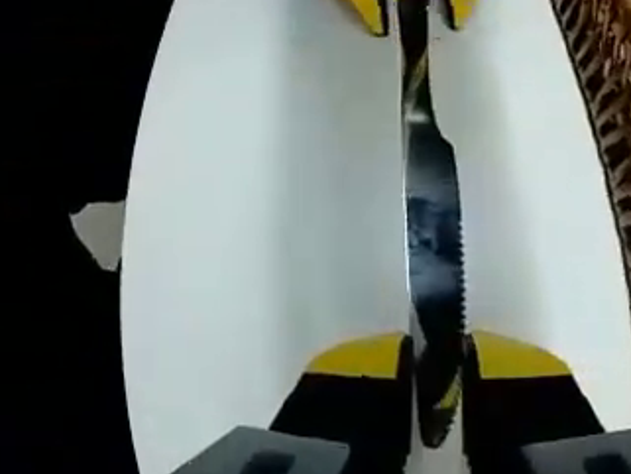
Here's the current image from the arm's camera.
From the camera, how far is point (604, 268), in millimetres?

About 114 millimetres.

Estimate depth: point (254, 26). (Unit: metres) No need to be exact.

About 0.18 metres.

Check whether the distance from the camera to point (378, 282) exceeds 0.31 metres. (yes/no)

No.

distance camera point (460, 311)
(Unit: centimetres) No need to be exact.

About 12 centimetres.

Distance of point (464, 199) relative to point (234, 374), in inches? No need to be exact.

About 4 inches.

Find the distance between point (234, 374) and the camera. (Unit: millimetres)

About 145 millimetres.

